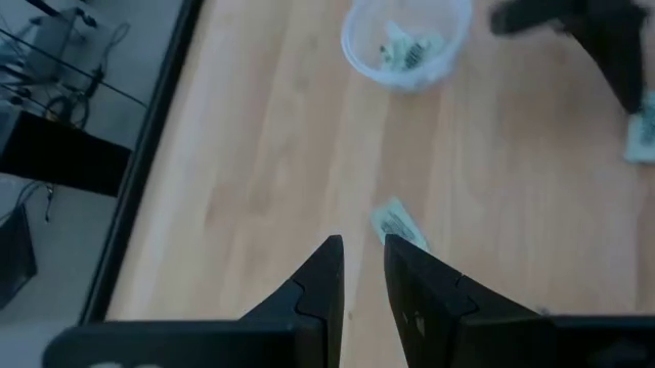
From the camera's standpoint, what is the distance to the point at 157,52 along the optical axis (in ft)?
6.66

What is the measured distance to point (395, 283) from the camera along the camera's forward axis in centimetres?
9.2

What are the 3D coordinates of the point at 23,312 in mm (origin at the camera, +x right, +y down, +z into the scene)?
(-1720, 698, 1837)

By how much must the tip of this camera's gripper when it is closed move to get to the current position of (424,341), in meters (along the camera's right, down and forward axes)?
(0.011, 0.015, -0.037)

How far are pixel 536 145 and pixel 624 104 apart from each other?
0.185 ft

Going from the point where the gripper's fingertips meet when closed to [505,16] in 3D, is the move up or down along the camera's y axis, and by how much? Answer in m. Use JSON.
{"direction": "up", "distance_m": 0.119}

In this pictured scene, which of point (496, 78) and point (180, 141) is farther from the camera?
point (180, 141)

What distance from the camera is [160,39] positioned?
2052 mm

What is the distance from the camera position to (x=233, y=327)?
35 millimetres

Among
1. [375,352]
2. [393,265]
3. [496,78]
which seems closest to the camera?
[393,265]

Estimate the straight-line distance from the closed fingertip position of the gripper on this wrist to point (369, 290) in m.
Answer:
0.18

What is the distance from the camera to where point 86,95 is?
7.209 ft

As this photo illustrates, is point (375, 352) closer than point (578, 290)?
No

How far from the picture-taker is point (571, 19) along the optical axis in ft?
0.64

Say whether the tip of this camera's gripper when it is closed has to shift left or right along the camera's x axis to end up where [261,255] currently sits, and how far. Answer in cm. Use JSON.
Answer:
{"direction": "left", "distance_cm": 7.8}

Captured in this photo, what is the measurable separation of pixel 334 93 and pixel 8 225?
270.8cm

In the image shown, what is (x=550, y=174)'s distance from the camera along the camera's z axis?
9.70 inches

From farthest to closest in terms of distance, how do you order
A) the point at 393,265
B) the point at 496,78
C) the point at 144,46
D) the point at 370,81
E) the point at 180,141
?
the point at 144,46, the point at 180,141, the point at 370,81, the point at 496,78, the point at 393,265

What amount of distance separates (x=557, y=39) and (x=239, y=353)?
1.105 feet

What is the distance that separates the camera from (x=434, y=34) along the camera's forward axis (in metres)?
0.31

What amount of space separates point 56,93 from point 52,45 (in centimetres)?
35.1

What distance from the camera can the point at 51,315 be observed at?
1741 millimetres

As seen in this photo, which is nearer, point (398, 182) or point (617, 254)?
point (617, 254)

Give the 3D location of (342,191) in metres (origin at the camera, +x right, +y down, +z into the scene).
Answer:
(0.011, 0.004, 0.311)

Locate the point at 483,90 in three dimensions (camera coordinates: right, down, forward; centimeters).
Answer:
(13.2, -8.4, 28.3)

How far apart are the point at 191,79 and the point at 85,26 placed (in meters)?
2.85
